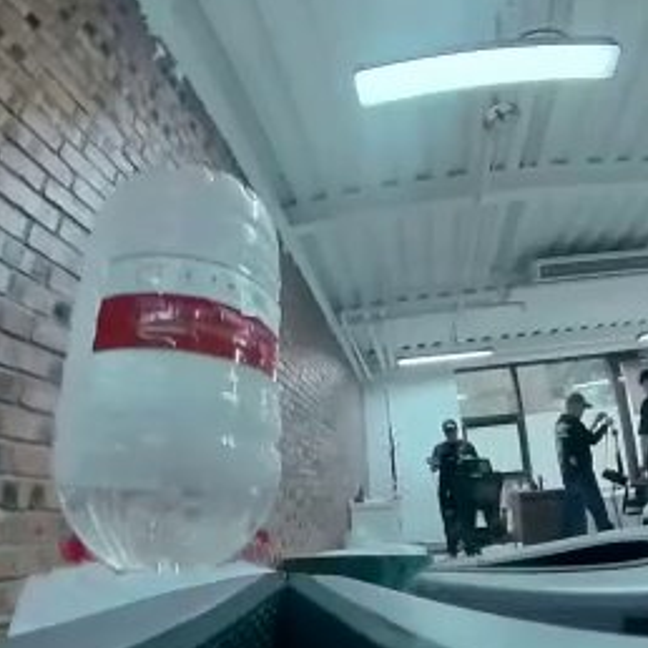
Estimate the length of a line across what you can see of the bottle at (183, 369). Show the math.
Real span ≈ 19.8 cm
Opposite edges: (66, 369), (275, 369)
Apparent span = 275 - 66 = 209 px
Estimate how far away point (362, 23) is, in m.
1.376
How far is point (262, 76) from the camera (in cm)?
164.4
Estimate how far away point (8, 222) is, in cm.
56.7
